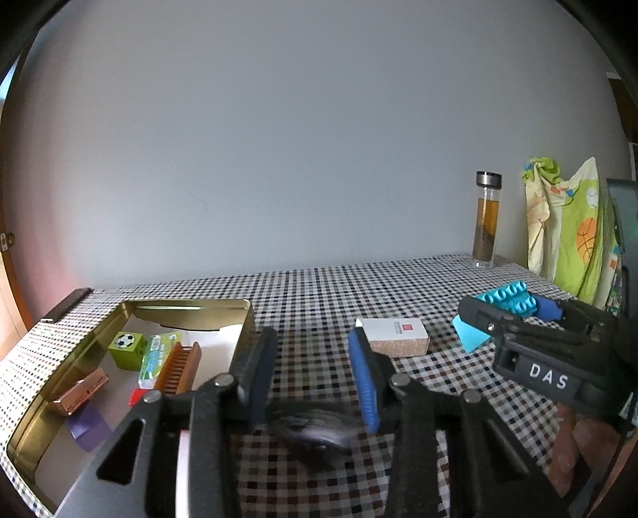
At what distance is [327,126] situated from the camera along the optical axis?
406mm

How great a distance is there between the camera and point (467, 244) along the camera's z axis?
0.53 meters

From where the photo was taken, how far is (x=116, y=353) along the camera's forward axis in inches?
7.39

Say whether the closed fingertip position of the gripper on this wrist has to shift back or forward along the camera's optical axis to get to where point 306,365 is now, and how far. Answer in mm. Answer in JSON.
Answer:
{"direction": "forward", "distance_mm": 106}

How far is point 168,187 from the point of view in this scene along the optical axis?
0.41 metres

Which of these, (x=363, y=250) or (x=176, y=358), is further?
(x=363, y=250)

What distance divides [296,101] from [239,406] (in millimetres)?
483

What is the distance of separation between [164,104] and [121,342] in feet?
1.48

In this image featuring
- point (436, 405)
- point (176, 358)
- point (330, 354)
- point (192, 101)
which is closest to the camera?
point (436, 405)

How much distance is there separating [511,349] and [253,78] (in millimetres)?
531

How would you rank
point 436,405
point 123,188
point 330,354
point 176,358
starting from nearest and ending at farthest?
1. point 436,405
2. point 176,358
3. point 330,354
4. point 123,188

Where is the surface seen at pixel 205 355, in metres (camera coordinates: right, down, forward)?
(-0.116, 0.092, 0.239)

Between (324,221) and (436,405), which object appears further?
(324,221)

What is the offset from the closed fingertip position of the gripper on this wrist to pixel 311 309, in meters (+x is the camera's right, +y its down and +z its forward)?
(-0.001, 0.019, 0.213)

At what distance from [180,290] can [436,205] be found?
568 mm

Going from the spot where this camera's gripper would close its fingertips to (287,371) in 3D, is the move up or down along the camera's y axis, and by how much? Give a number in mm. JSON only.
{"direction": "down", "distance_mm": 66}

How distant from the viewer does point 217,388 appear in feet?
0.23

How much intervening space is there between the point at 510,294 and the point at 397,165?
390 mm

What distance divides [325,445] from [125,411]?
0.605 feet

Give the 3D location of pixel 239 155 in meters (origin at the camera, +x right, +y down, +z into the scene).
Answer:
(-0.135, -0.218, 0.407)

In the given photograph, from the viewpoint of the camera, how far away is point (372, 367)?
0.277ft

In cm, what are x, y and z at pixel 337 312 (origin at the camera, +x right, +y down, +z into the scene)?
(3.6, 5.6, 33.3)

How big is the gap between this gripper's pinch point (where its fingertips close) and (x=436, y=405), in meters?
0.08

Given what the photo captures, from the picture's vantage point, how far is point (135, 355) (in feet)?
0.64

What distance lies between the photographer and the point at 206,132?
38.0 cm

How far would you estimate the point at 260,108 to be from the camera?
37.8 centimetres
